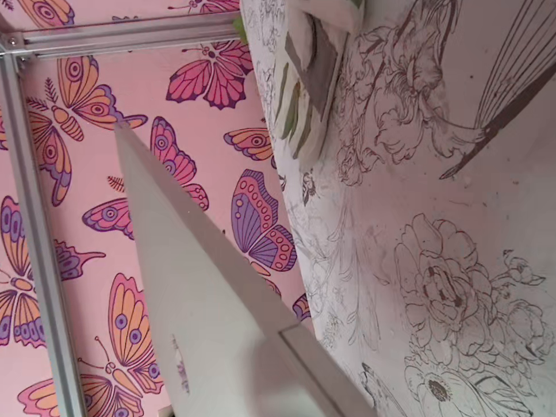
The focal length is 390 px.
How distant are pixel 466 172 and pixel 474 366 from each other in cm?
11.9

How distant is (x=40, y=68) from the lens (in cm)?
68.4

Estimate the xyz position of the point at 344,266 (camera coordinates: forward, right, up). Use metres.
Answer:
(0.432, 0.075, -0.061)

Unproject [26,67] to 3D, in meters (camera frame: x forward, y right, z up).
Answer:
(0.680, -0.422, 0.218)

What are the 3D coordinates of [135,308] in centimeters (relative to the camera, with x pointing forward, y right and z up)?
(65.0, -23.9, -15.8)

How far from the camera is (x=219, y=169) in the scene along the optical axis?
717 mm

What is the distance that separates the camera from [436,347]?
0.282m

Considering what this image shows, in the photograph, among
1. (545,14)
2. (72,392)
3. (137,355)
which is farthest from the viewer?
(137,355)

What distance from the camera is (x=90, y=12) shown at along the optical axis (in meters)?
0.661

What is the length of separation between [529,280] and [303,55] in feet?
0.949

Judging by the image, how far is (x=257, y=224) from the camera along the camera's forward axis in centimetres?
71.3

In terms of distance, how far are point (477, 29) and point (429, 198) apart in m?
0.099

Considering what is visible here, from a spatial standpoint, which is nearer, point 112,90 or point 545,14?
point 545,14

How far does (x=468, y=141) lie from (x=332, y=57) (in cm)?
17.0

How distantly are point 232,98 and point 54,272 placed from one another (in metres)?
0.410

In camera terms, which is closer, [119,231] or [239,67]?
[119,231]

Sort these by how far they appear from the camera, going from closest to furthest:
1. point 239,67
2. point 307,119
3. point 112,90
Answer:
point 307,119 < point 112,90 < point 239,67

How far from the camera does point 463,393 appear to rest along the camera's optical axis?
261 mm

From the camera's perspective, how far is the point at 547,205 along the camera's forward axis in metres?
0.175

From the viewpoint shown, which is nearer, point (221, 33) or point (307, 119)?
point (307, 119)

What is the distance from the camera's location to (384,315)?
35.7 cm

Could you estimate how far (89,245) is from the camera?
653mm

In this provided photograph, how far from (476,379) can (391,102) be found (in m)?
0.186
